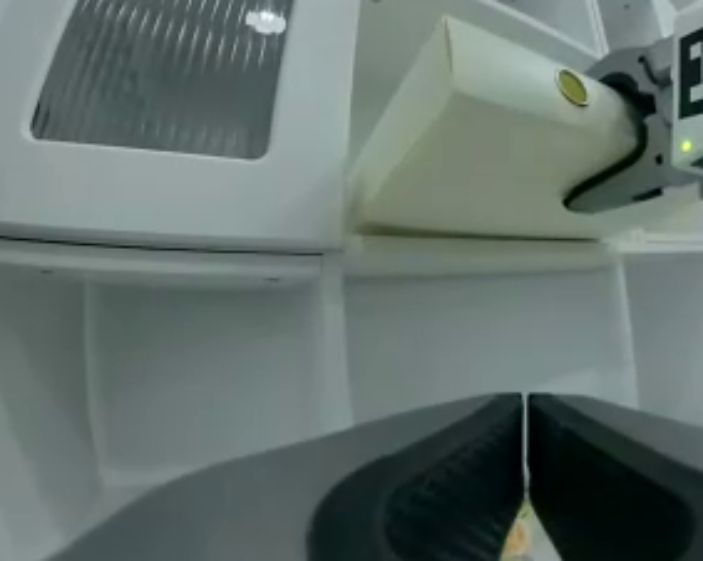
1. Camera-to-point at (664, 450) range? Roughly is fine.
2 in
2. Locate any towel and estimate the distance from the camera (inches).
not in view
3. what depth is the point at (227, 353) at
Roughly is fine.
20 in
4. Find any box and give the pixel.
(465, 127)
